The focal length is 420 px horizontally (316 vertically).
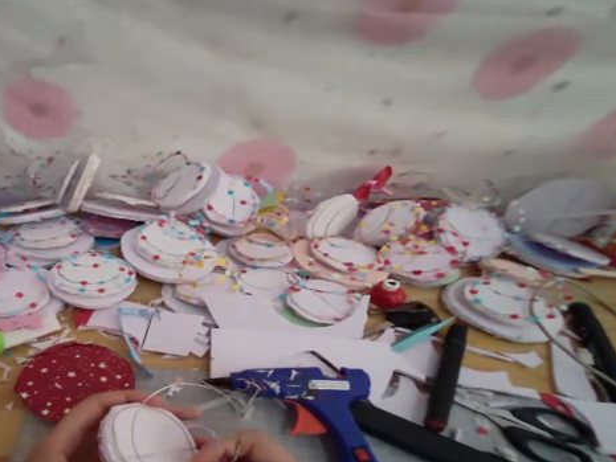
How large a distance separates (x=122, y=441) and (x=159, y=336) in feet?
0.541

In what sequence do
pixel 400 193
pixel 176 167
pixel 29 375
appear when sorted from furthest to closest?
pixel 400 193 > pixel 176 167 > pixel 29 375

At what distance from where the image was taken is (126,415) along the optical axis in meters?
0.209

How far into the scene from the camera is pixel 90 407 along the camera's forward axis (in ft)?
0.695

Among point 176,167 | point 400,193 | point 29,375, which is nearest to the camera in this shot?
point 29,375

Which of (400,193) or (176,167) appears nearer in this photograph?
(176,167)

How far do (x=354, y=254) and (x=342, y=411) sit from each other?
0.777 feet

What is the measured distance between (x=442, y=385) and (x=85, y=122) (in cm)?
46.4

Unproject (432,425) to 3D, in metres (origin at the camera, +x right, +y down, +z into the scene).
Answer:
(0.092, 0.192, 0.338)

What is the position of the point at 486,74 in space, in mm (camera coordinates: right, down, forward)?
(144, -182, 534)

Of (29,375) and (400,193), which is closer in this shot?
(29,375)

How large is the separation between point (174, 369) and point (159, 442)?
0.122 metres

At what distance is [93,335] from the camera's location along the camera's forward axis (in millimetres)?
338

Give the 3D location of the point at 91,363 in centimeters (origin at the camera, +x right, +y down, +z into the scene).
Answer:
(-17.0, 14.1, 29.9)

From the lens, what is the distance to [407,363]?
0.399 meters

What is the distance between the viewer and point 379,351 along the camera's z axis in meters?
0.403

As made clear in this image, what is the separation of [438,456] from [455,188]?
41.0cm

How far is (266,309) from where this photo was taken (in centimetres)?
40.2

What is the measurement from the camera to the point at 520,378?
437mm

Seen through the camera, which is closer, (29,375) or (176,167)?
(29,375)

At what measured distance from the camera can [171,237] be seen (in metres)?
0.397

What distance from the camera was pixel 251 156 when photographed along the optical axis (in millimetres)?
521

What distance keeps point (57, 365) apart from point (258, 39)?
0.411 metres
